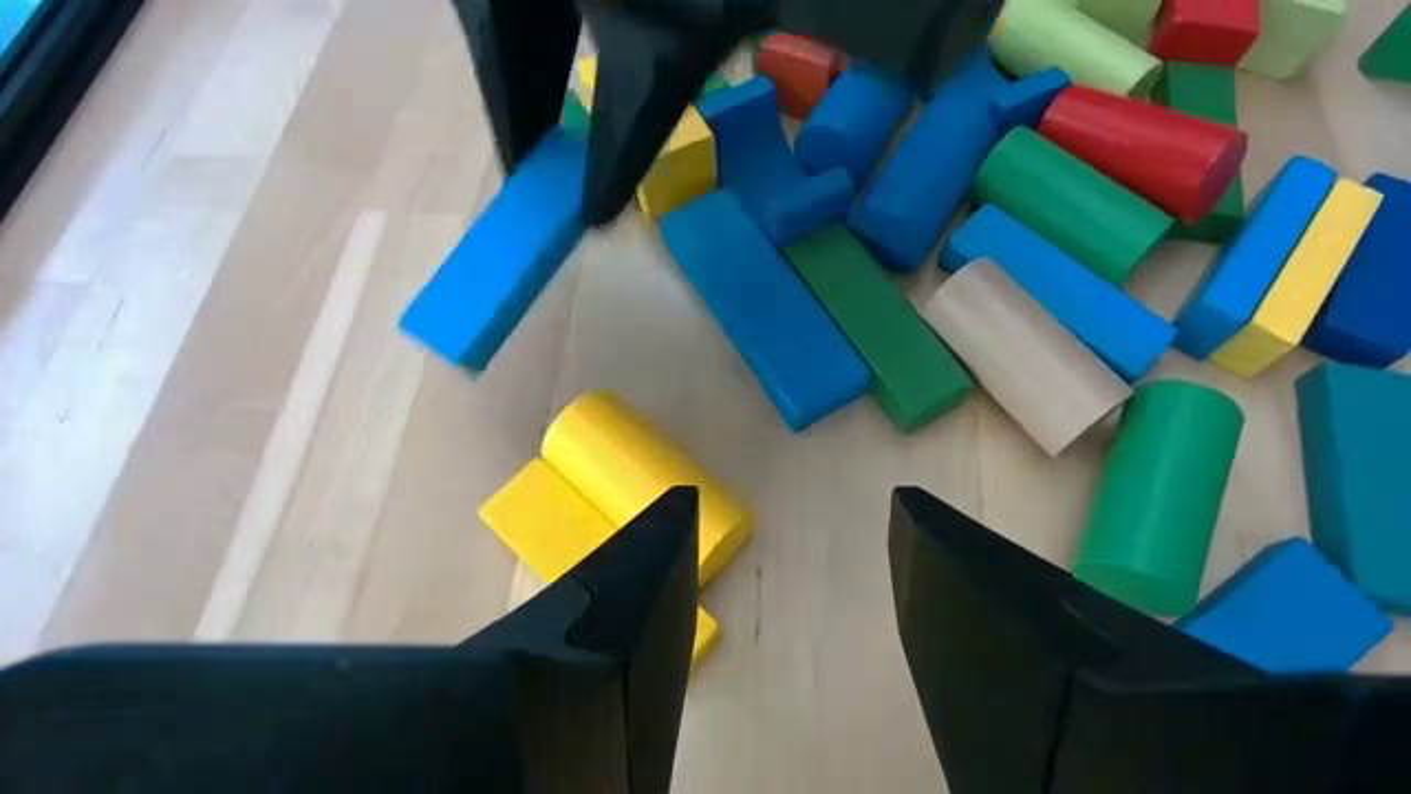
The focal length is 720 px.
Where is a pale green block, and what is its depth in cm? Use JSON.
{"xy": [1046, 34], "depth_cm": 26.9}
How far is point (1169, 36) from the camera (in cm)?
26.8
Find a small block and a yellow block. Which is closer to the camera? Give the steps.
Small block: at (464, 316), depth ≈ 19.1 cm
Yellow block: at (1290, 305), depth ≈ 21.7 cm
Depths: 19.1 < 21.7
Answer: small block
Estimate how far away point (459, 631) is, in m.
0.210
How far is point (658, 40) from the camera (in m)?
0.151
